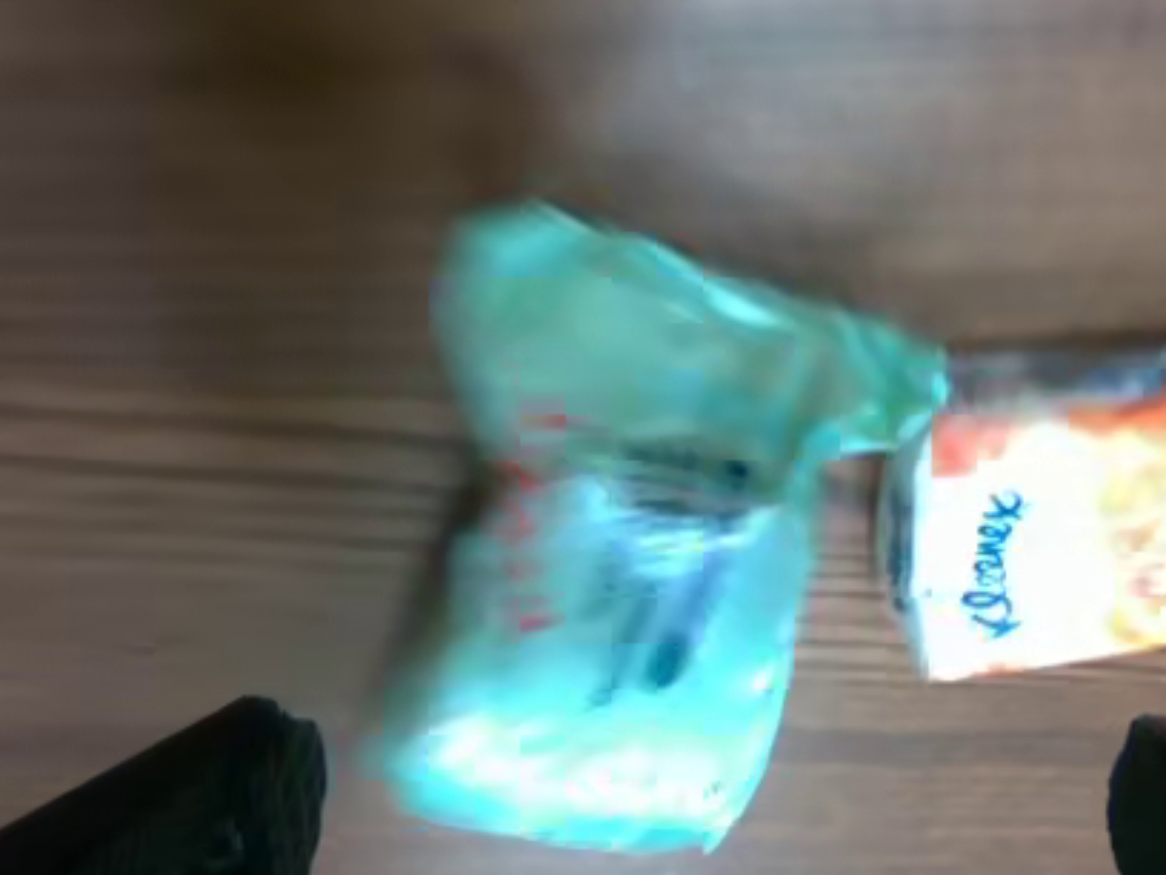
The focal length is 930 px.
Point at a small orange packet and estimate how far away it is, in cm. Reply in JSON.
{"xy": [1107, 493], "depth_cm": 16.5}
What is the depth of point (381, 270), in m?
0.160
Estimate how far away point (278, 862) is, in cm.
9.2
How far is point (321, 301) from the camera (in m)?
0.161
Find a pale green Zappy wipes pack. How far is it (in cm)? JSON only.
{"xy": [667, 387], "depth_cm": 14.3}
